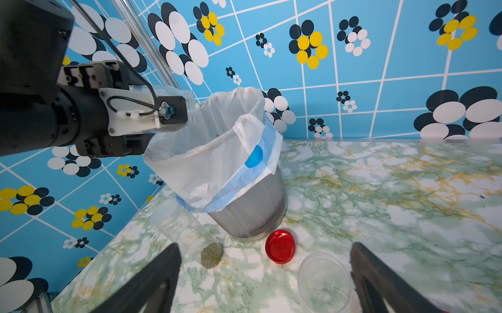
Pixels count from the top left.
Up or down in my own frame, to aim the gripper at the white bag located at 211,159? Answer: It's down.
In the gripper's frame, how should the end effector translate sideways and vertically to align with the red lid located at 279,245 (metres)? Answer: Move the gripper 0.040 metres right and 0.252 metres down.
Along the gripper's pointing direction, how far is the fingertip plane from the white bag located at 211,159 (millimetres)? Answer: Around 160 millimetres to go.
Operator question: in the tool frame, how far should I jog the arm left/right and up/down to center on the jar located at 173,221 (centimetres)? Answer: To center the jar located at 173,221 on the tool axis, the gripper moves 15.9 centimetres left and 15.5 centimetres down.
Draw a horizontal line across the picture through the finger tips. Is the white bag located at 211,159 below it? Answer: No.
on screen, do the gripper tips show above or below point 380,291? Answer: The gripper tips appear above point 380,291 in the picture.
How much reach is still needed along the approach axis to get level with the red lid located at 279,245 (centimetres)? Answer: 19.7 centimetres ahead.
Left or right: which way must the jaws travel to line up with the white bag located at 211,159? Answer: From what I can see, left.
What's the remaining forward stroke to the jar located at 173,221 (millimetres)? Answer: 167 millimetres in the pointing direction.
